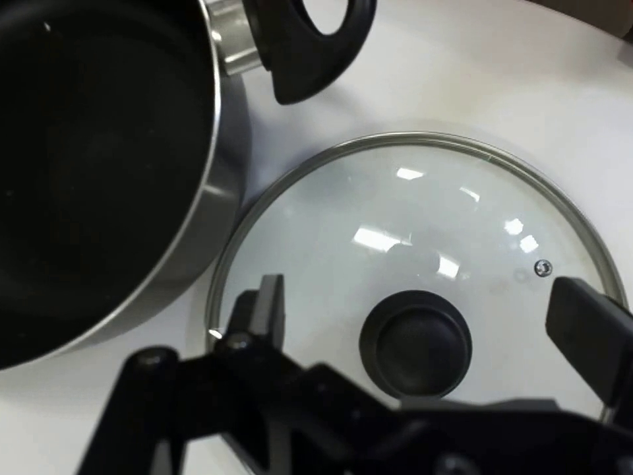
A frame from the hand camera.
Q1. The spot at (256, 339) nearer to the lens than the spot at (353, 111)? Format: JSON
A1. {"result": true}

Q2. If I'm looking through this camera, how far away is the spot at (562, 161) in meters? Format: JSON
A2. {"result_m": 0.301}

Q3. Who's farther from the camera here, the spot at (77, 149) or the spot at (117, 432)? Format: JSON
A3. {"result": "spot at (77, 149)"}

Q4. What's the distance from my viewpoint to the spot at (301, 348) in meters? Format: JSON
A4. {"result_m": 0.309}

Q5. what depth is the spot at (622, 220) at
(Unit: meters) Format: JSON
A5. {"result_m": 0.294}

